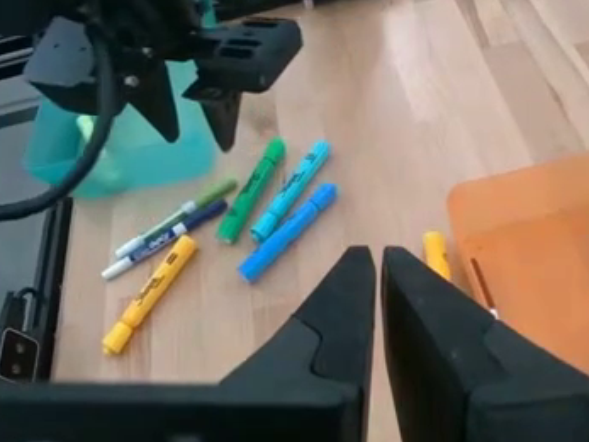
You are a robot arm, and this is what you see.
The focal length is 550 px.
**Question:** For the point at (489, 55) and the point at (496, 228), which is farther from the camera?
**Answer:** The point at (489, 55)

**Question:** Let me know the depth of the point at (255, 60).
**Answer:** 30.2 centimeters

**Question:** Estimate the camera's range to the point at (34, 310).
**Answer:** 54.5 centimeters

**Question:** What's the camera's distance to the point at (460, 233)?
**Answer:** 48.2 centimeters

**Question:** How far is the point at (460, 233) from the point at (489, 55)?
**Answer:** 22.7 centimeters

